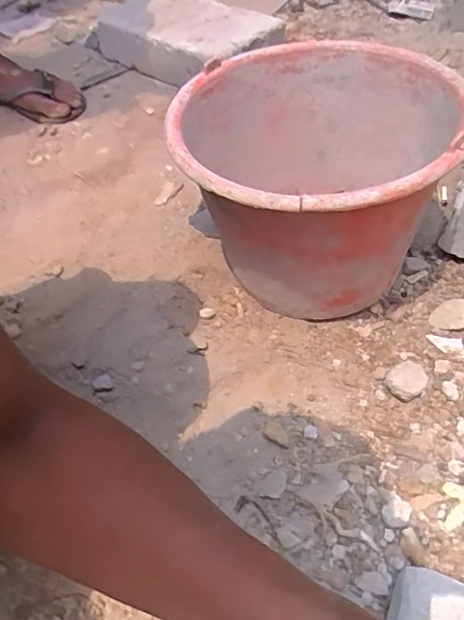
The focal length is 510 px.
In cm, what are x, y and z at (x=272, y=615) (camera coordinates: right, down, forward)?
(2.0, 14.8, 25.1)

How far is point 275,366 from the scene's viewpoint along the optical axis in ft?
1.741

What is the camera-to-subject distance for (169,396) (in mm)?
511

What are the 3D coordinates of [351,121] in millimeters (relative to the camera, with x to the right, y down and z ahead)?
(136, -215, 576)

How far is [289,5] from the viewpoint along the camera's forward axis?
114.9 cm

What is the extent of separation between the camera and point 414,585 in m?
0.359

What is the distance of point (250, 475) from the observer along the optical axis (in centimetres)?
46.4

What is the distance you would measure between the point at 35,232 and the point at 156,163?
20.1 cm

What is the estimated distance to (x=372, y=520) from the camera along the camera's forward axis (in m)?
0.432

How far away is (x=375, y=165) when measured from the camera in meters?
0.594

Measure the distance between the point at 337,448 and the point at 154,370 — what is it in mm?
197

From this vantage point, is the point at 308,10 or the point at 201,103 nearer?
the point at 201,103

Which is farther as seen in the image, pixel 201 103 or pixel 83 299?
pixel 83 299

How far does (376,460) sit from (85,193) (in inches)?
20.92

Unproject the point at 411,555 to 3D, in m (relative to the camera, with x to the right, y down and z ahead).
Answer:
(0.146, 0.199, 0.415)

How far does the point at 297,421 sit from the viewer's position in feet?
1.606

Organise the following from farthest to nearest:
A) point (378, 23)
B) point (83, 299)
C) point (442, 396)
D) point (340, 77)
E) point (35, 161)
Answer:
point (378, 23) → point (35, 161) → point (83, 299) → point (340, 77) → point (442, 396)

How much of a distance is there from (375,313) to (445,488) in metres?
0.195

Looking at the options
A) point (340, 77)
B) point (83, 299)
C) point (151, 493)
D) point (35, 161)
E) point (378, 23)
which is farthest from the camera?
point (378, 23)

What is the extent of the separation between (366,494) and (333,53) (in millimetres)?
440

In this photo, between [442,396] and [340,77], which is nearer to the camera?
[442,396]

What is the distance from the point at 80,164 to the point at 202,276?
0.976 feet

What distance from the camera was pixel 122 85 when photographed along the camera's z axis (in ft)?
2.997
